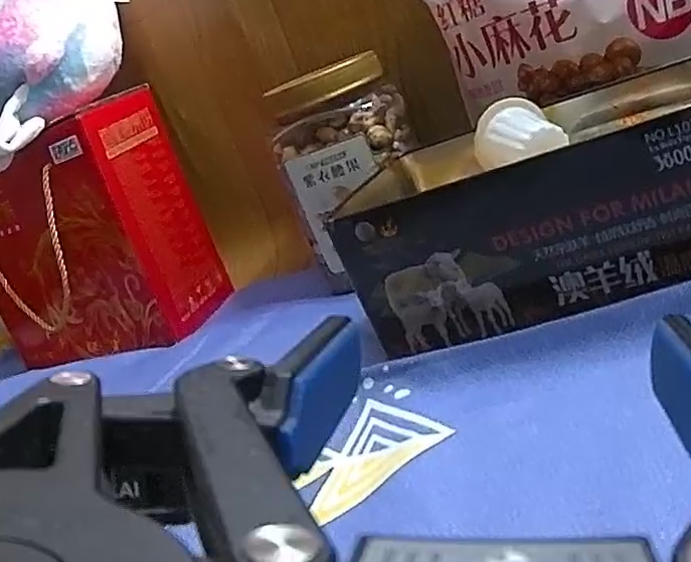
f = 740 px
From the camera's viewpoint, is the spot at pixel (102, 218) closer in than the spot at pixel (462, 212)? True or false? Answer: false
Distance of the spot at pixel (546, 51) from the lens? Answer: 0.436 metres
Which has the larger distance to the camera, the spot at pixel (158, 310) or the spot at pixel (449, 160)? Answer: the spot at pixel (158, 310)
